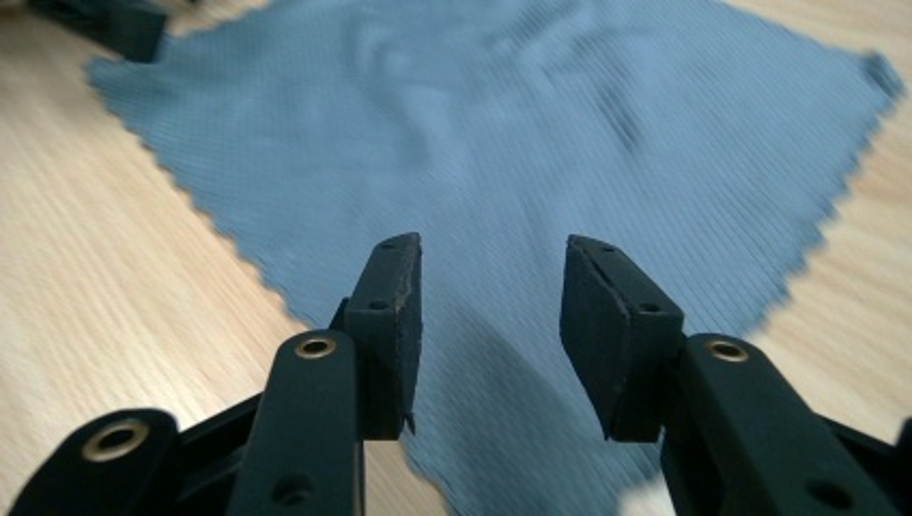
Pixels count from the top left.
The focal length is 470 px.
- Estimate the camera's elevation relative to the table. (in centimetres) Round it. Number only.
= 12
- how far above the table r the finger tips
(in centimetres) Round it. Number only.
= 2
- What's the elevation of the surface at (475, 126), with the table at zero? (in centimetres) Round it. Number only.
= 0
